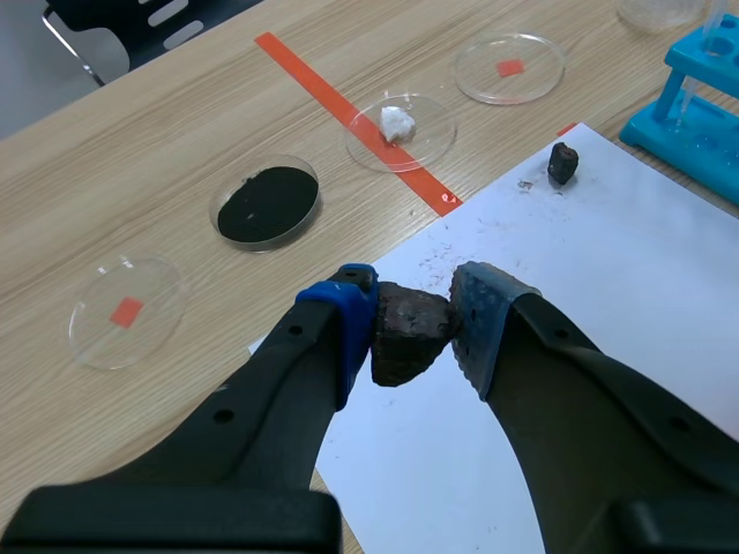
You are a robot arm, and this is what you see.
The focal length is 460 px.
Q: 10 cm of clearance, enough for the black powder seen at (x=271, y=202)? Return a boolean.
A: true
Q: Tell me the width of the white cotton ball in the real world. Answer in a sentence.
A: To grasp the white cotton ball, the gripper must open about 2.8 cm.
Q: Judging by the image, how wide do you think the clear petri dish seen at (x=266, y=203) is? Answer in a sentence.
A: Measured across, the clear petri dish seen at (x=266, y=203) comes to 9.1 cm.
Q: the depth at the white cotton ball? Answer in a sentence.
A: By my estimate, the white cotton ball is 36.3 cm from the camera.
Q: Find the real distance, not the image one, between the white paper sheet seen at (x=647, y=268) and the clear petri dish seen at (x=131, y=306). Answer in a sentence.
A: The real-world distance between the white paper sheet seen at (x=647, y=268) and the clear petri dish seen at (x=131, y=306) is approximately 35.2 cm.
